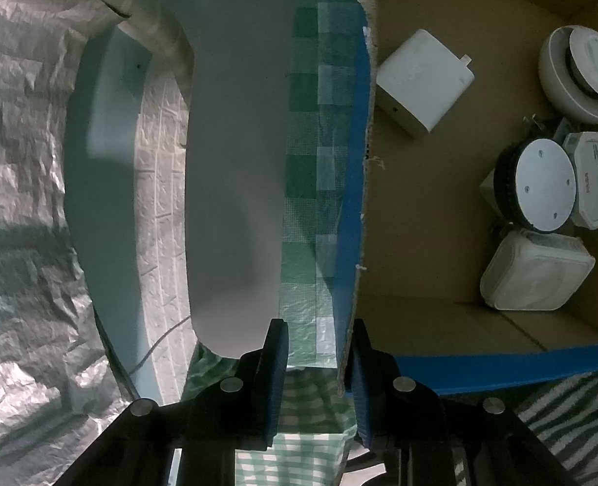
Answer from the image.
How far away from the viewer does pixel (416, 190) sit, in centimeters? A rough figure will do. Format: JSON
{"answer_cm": 19}

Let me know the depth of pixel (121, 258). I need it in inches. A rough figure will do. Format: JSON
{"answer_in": 18}

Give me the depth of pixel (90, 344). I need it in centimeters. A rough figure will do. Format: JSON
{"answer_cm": 23}

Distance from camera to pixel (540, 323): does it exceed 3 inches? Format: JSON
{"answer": true}

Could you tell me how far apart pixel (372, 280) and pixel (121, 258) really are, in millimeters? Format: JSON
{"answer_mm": 451}

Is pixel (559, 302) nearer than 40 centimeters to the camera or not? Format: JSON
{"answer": true}

